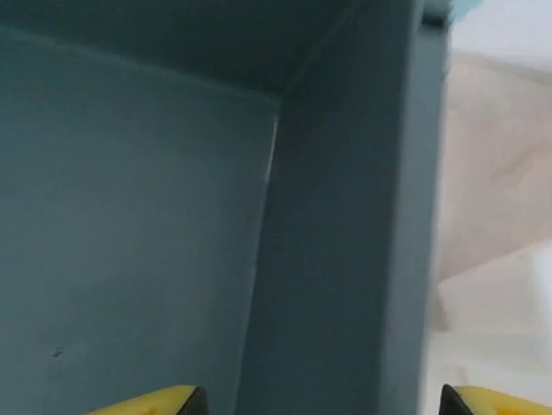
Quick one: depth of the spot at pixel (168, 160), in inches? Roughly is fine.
8 inches
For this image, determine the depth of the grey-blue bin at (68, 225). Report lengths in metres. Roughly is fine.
0.20 metres
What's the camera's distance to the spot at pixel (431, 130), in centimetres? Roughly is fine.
12 centimetres
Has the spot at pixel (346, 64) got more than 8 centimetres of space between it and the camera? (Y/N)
Y
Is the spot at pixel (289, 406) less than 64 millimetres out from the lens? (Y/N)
N
